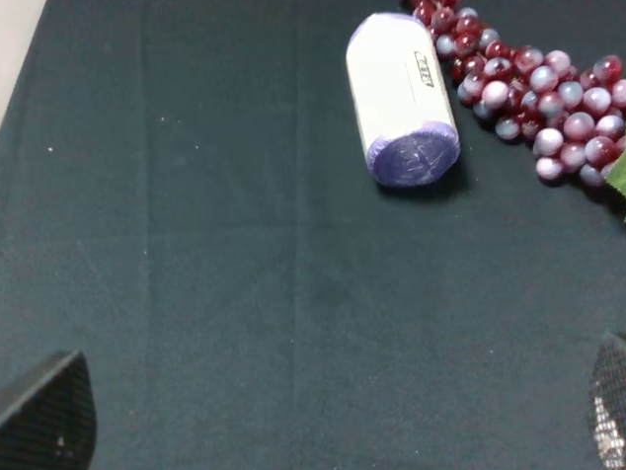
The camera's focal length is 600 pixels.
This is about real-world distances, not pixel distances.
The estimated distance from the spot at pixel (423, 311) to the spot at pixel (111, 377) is twenty centimetres.
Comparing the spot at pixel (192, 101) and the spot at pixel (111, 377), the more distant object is the spot at pixel (192, 101).
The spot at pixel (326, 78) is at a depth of fifty centimetres.
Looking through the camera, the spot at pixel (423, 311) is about thirty-nine centimetres away.
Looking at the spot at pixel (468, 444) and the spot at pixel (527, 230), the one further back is the spot at pixel (527, 230).
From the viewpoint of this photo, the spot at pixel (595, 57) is fifty centimetres away.
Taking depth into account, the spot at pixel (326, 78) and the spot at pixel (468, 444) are thirty centimetres apart.
